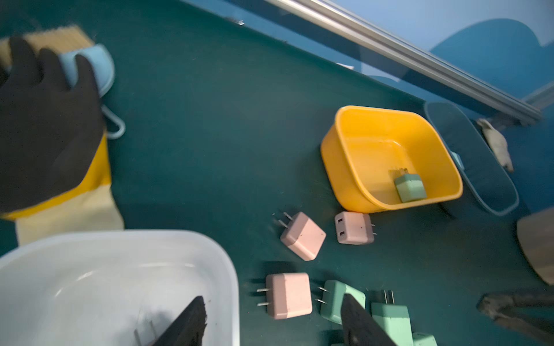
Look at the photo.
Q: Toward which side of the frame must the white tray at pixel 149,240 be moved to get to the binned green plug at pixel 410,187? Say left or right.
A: right
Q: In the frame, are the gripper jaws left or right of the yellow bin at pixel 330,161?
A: left
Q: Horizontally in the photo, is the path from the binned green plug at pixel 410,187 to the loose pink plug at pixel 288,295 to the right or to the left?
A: left
